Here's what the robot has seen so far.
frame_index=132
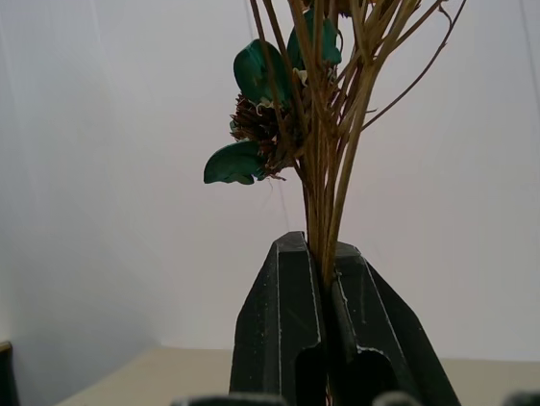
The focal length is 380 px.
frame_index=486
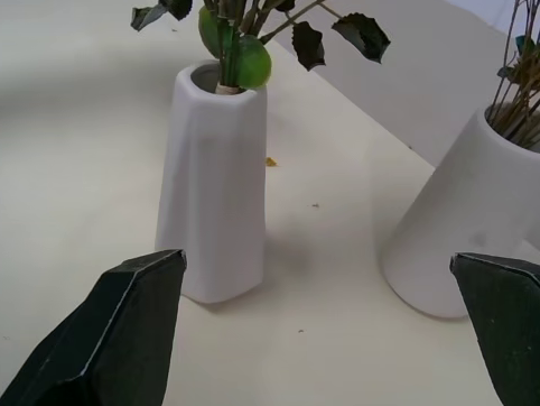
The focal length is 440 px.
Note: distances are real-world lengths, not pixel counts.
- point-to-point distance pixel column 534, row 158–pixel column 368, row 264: 15.5 centimeters.
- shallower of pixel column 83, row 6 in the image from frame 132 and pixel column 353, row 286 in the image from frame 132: Pixel column 353, row 286 in the image from frame 132.
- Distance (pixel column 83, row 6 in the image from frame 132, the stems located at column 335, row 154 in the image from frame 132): 98.8 centimeters.
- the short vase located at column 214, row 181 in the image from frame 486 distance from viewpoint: 23.7 centimeters.
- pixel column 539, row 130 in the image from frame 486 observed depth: 25.3 centimeters.
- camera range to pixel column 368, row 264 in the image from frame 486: 35.3 centimeters.
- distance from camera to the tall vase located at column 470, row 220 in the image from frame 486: 26.0 centimeters.
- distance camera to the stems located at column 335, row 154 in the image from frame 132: 8.2 centimeters.
